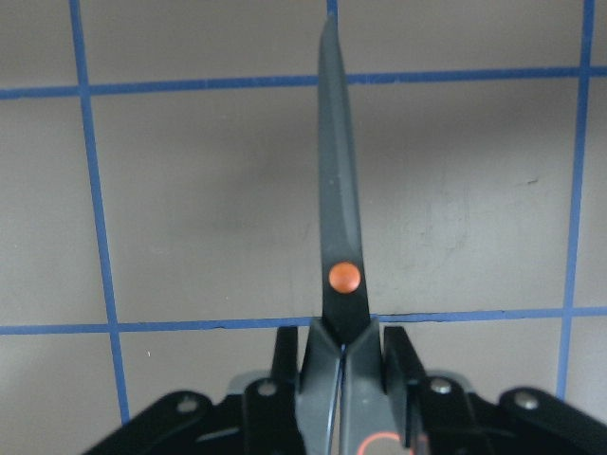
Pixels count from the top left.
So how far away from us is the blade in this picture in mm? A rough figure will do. 138 mm
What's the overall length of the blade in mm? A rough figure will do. 103 mm
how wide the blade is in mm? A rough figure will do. 12 mm
